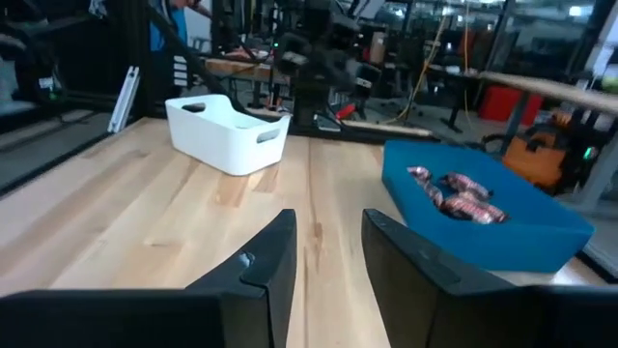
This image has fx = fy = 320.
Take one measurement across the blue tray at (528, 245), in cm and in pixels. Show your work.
Real size ≈ 28.2 cm
Opposite edges: (385, 152), (564, 262)
Size in the image = sqrt((564 - 385)^2 + (262 - 152)^2) = 210 px
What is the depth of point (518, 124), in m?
3.269
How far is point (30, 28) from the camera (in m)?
0.631
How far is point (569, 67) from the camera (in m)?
4.305
